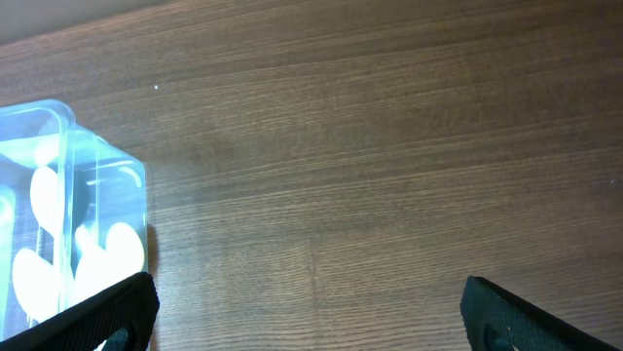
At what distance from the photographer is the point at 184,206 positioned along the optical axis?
28.2 centimetres

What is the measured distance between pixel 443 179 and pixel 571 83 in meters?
0.14

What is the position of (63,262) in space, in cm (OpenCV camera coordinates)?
(-21.4, 7.7, 27.3)

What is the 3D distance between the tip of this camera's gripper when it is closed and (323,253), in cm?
16.7

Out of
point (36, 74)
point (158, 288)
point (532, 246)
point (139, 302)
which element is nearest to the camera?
point (139, 302)

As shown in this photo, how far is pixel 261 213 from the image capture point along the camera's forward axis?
0.894ft

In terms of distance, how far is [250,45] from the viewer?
31.6cm

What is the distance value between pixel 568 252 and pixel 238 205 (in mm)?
264

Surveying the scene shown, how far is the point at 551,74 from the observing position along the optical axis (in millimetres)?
273

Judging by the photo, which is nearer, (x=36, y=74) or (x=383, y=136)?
(x=383, y=136)

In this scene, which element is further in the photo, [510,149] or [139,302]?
[510,149]

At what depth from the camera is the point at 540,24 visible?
28.5 centimetres

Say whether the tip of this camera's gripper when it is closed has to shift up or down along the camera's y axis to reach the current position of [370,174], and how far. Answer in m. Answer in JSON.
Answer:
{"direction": "up", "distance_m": 0.035}

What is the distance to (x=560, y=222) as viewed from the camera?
0.24 m

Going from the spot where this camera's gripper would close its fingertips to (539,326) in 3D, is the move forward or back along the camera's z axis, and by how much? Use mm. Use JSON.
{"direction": "back", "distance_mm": 30}

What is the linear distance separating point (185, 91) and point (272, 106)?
9.1 cm

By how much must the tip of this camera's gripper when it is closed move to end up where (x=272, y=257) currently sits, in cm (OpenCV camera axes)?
(-3.0, 3.5, 16.8)

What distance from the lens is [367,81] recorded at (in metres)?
0.29

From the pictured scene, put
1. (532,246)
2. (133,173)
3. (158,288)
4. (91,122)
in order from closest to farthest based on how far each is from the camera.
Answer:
1. (532,246)
2. (158,288)
3. (133,173)
4. (91,122)

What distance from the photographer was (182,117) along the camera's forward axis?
305 mm

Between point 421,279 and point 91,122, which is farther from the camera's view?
point 91,122

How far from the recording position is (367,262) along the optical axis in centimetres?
25.2

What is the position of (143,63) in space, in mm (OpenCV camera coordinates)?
(-171, -114, 326)

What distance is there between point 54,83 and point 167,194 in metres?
0.19

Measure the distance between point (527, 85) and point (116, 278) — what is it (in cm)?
39.2

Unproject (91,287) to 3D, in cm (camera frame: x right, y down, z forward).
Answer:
(-18.3, 9.5, 26.4)

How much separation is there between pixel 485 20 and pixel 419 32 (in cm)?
6.1
